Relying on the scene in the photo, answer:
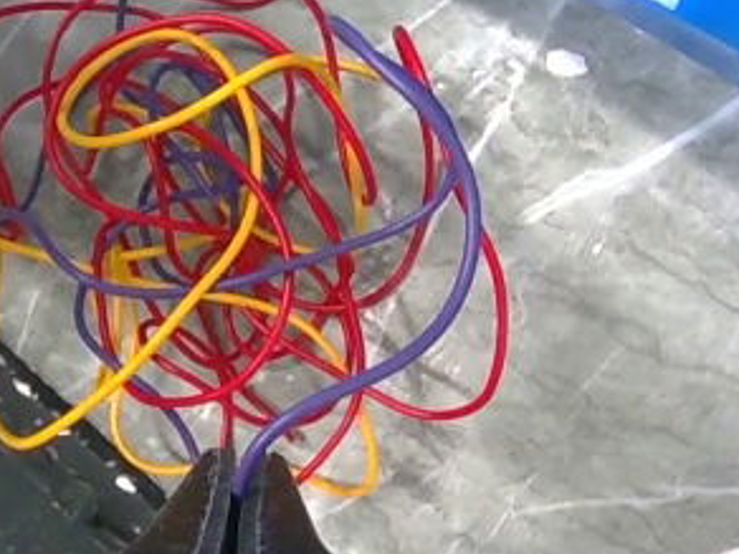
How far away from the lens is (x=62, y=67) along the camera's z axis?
0.248 metres

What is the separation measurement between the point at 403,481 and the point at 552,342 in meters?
0.045

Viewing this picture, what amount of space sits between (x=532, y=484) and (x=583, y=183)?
63 millimetres

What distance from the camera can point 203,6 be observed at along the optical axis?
0.236m

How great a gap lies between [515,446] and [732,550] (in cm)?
4.7

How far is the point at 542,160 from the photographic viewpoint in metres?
0.211

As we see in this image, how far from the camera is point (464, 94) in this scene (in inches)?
8.52

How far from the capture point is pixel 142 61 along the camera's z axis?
23.3 cm

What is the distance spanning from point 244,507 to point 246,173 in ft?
0.380

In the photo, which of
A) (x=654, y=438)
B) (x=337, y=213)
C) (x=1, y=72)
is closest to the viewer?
(x=654, y=438)

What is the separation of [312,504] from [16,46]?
138 millimetres

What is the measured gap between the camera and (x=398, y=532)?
221 millimetres

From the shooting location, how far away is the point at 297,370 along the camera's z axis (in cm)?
22.8

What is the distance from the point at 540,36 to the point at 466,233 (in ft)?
0.142

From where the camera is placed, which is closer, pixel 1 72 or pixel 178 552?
pixel 178 552

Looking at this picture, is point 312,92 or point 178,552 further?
point 312,92

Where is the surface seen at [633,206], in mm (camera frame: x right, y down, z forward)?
(52, -14, 206)

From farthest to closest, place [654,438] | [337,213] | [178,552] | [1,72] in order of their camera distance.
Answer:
[1,72]
[337,213]
[654,438]
[178,552]

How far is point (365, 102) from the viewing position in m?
0.223

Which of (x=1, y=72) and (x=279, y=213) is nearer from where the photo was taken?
(x=279, y=213)

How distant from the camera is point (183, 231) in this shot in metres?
0.225

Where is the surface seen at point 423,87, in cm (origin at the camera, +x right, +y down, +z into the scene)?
(1.1, -4.0, 21.5)

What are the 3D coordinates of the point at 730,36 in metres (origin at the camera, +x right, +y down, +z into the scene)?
(0.050, -0.034, 0.148)
